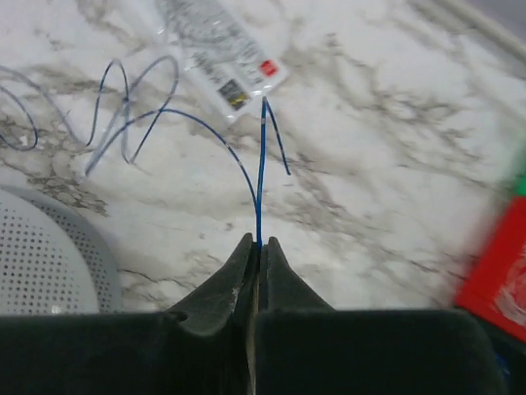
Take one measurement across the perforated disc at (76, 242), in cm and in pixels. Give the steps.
True size ≈ 11.5 cm
Opposite edges: (35, 191), (121, 299)
Size in the image = √((121 - 35)² + (299 - 191)²) = 138 px
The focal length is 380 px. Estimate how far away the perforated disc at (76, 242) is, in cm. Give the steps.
Depth = focal length · true size / size in the image = 380 · 11.5 / 138 = 31.7 cm
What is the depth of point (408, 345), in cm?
3.1
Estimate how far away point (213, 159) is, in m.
0.342
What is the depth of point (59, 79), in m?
0.323
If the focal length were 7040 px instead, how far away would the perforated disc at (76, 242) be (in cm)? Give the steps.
Depth = focal length · true size / size in the image = 7040 · 11.5 / 138 = 586.7 cm
